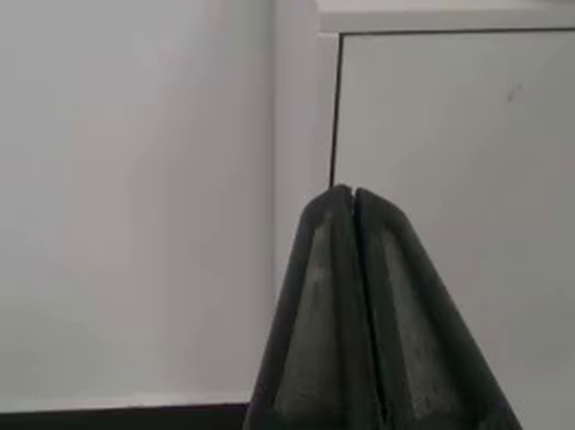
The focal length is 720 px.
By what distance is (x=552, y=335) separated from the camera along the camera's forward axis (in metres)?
0.42

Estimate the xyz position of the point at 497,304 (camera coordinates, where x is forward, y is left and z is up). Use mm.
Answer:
(399, -118, -51)

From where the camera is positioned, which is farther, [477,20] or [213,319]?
[213,319]

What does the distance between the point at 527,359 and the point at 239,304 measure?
36.0 centimetres

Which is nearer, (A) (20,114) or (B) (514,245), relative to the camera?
(B) (514,245)

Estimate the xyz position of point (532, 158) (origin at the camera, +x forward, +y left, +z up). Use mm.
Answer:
(336, -116, 27)

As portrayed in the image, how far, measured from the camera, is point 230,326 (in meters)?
0.76

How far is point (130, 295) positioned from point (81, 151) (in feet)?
0.57

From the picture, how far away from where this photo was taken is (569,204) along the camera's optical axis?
1.174 feet

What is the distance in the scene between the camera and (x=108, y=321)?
0.73m

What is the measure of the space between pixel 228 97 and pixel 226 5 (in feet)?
0.25

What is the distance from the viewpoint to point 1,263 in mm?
669

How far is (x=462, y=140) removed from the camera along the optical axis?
324 millimetres

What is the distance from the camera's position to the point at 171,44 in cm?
55.1

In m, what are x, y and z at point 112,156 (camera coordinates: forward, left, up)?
(0.607, 0.147, 0.050)

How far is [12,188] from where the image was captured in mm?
618

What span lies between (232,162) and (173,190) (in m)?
0.06

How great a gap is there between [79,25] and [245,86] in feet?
0.44

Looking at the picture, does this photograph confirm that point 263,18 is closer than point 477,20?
No

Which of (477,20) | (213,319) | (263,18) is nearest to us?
(477,20)

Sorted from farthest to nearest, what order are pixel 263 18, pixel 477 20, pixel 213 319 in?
pixel 213 319, pixel 263 18, pixel 477 20

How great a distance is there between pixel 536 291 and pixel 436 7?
0.615 ft

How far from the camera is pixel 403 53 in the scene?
29.3cm
